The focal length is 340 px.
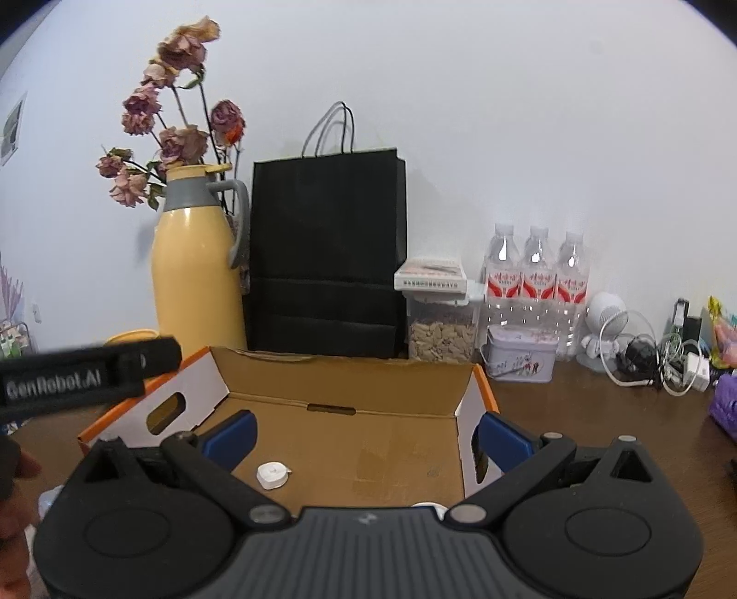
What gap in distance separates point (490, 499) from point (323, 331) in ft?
1.622

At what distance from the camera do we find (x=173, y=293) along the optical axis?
0.417 meters

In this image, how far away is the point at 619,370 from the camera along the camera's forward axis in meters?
0.486

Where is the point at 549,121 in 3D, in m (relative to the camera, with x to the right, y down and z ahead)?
(0.316, -0.368, 0.454)

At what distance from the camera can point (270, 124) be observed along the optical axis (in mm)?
565

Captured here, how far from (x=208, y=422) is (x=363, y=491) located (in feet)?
0.672

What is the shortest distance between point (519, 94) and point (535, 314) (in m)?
0.393

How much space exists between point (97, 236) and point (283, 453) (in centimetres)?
95.2

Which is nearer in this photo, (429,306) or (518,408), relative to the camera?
(518,408)

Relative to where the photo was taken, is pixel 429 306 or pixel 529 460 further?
pixel 429 306

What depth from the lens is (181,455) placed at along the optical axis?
0.073 m

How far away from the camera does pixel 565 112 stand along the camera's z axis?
439 mm

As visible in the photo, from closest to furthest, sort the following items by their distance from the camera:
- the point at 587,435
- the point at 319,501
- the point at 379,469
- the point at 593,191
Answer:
the point at 319,501 < the point at 379,469 < the point at 587,435 < the point at 593,191

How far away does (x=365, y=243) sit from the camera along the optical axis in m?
0.488

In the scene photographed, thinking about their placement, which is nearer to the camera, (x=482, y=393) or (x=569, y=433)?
(x=482, y=393)

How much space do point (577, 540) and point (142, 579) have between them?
0.070 metres

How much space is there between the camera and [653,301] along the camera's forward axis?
19.53 inches

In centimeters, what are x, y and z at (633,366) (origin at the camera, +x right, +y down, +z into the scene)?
(46.8, 6.0, 47.3)

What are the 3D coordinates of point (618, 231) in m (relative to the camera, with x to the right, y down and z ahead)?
(0.452, -0.183, 0.481)

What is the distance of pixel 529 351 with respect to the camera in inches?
18.00

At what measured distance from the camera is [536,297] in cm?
50.9

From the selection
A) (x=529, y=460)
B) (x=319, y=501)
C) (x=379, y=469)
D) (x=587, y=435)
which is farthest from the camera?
(x=587, y=435)

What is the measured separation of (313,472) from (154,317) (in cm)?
73.2
